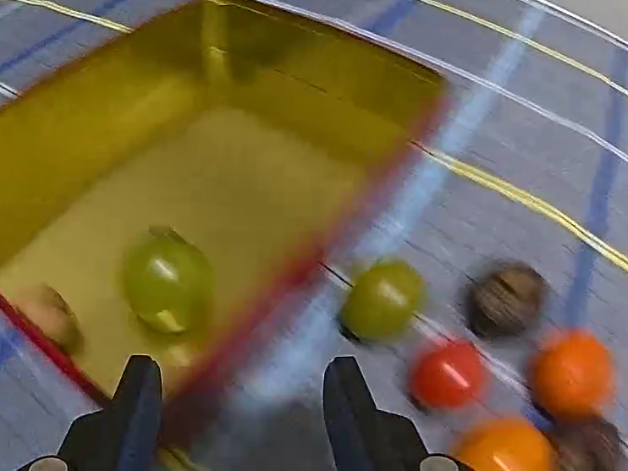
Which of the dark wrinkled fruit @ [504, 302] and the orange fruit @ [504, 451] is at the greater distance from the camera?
I'd go with the dark wrinkled fruit.
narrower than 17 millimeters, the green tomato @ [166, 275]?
no
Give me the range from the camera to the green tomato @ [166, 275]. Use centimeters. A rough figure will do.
Roughly 20 centimeters from the viewpoint.
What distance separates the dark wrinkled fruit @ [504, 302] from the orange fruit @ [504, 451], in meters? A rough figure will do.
I'd say 0.07 meters.
